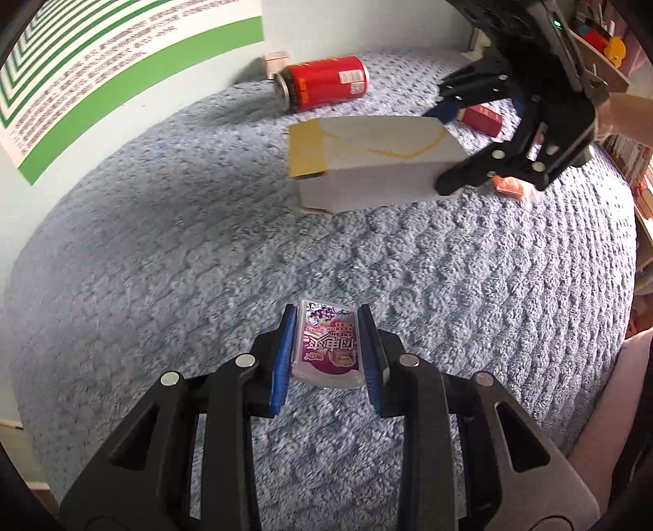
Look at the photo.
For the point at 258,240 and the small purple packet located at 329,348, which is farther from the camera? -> the point at 258,240
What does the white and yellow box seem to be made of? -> It seems to be made of cardboard.
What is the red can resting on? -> The red can is resting on the textured grey-blue fabric.
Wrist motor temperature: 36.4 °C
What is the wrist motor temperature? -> The wrist motor temperature is 36.4 °C.
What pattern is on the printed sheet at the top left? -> Green and white stripes
